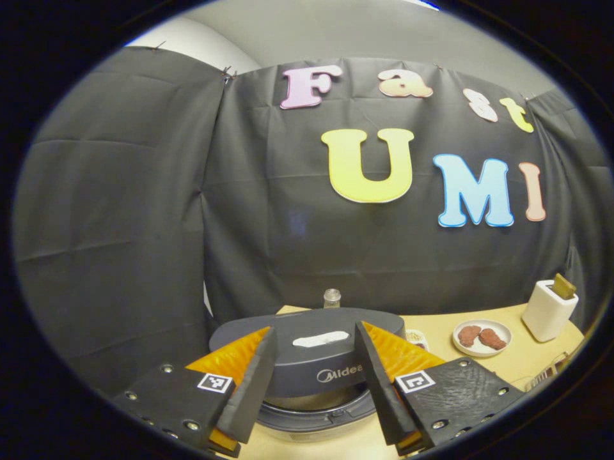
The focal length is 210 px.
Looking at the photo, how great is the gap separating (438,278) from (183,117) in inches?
53.04

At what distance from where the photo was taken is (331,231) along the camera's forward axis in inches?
29.03

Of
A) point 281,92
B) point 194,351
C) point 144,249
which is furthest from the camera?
point 281,92

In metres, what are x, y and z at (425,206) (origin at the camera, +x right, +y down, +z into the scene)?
(0.431, -0.102, 0.655)

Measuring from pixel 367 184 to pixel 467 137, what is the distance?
1.791 ft

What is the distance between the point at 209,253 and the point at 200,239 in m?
0.080

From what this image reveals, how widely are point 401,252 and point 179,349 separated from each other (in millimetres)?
1025

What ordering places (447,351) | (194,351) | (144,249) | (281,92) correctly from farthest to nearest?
1. (281,92)
2. (194,351)
3. (144,249)
4. (447,351)

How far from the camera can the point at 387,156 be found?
0.685 meters

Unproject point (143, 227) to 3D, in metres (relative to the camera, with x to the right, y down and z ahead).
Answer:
(-0.604, -0.014, 0.576)

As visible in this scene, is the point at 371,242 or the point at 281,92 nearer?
the point at 371,242

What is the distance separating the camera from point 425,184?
2.137 feet

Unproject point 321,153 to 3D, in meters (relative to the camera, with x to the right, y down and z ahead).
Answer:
(0.054, -0.338, 0.743)

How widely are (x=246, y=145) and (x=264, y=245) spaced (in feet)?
1.676

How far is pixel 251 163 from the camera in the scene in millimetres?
814

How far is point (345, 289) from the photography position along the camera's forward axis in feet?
2.402

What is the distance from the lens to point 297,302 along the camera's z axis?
77.9 cm

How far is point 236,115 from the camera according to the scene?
0.838m

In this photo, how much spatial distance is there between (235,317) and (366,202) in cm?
86.9

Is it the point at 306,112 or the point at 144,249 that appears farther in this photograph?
the point at 306,112

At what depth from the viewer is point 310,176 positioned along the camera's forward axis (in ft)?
2.468

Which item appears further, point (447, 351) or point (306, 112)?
point (306, 112)

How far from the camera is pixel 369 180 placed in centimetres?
69.2
